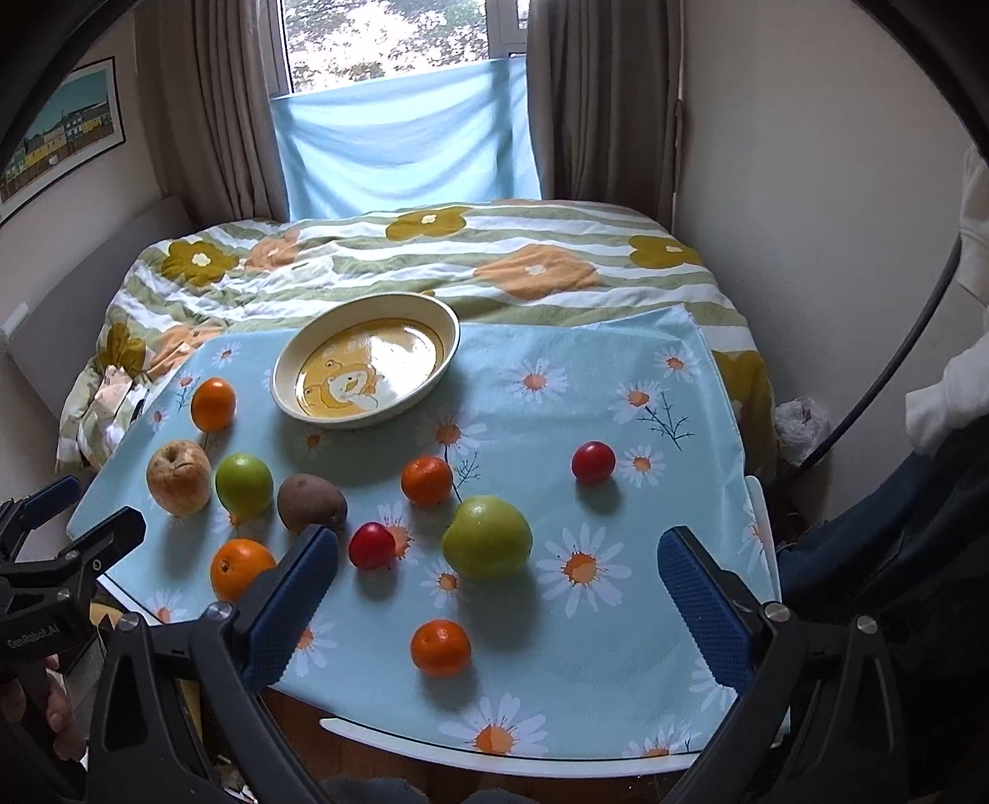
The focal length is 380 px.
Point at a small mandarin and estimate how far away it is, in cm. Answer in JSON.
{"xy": [441, 647], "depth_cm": 18.1}
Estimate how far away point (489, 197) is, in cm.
141.9
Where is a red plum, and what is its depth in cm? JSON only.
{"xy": [371, 545], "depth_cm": 23.1}
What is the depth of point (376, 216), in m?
1.13
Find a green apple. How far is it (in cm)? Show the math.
Pixel: (487, 535)
Endpoints: (451, 522), (528, 560)
Span in the image = sqrt((528 - 451)^2 + (560 - 522)^2) = 86 px
Actual span: about 5.2 cm
Depth = focal length * actual span / span in the image = 380 * 5.2 / 86 = 23.0 cm
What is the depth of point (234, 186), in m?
1.09
